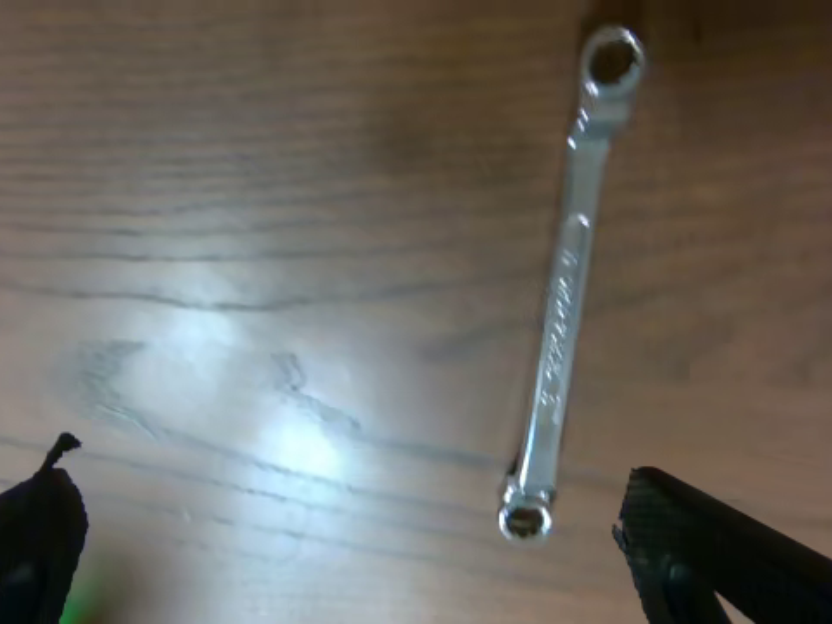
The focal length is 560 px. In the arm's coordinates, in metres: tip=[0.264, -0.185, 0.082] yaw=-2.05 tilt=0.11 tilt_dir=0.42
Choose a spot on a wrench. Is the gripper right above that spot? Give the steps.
Wrench: at (612, 63)
Where the gripper would land: (374, 314)
Offset right in the image ≈ 0.059 m
Offset up in the image ≈ 0.075 m
Image right, in the arm's axes = (cos(yaw), sin(yaw)) = (cos(-2.05), sin(-2.05)) = (-0.461, -0.887)
Image up, in the arm's axes = (-sin(yaw), cos(yaw)) = (0.887, -0.461)
Move = offset right · image right + offset up · image up = 0.059 · (-0.461, -0.887) + 0.075 · (0.887, -0.461) = (0.039, -0.087) m
Target = tip + move = (0.264, -0.185) + (0.039, -0.087) = (0.303, -0.272) m
Distance to move = √(0.039² + (-0.087)²) = 0.095 m
Lined up (within 0.02 m)? 0.095 ≥ 0.02, so no
